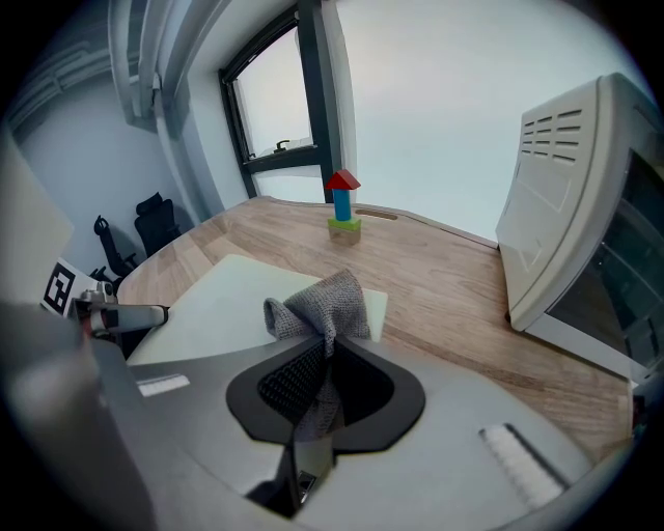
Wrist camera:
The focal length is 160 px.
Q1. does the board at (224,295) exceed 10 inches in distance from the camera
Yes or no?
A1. no

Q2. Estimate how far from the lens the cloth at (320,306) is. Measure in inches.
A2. approx. 4.3 inches

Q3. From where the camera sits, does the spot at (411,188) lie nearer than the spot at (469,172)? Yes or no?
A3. no

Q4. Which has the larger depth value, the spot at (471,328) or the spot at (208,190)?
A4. the spot at (208,190)

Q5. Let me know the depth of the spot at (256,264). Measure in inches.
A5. approx. 7.4 inches

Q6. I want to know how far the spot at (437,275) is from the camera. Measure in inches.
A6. approx. 8.5 inches

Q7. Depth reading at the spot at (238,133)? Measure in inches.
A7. approx. 35.6 inches

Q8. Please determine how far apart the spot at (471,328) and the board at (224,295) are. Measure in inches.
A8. approx. 11.5 inches

